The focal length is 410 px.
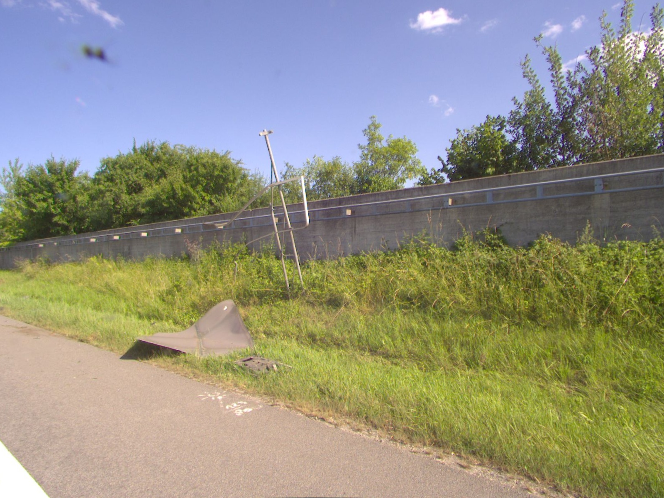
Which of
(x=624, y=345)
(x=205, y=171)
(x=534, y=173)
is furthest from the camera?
(x=205, y=171)

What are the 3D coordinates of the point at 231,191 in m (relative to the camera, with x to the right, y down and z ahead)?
(-4.16, -2.29, 16.71)

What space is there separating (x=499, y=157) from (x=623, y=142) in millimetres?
2168

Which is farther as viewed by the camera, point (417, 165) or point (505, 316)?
point (417, 165)

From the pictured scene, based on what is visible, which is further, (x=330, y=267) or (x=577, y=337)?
(x=330, y=267)

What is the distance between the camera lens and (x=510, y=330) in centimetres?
615

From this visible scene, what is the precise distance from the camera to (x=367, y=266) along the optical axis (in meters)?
8.90

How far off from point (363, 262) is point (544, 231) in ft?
11.7

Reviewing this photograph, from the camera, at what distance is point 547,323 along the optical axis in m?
6.06

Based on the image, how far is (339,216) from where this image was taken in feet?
33.4

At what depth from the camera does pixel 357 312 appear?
7657 millimetres

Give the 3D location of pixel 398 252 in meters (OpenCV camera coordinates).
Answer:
(1.41, 0.08, 8.73)

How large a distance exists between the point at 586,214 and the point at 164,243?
535 inches

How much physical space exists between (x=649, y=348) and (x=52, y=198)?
27830 mm

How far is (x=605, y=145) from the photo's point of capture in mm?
8742

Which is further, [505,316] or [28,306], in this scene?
[28,306]

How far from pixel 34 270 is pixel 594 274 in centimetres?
2557

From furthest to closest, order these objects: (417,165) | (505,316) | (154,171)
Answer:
1. (154,171)
2. (417,165)
3. (505,316)

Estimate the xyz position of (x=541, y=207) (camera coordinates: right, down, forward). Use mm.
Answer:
(3709, -699, 7426)

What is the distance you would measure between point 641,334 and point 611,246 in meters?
1.47

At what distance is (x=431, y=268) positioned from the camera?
757cm

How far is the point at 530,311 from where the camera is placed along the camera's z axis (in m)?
6.26

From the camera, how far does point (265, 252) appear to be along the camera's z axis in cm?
1138
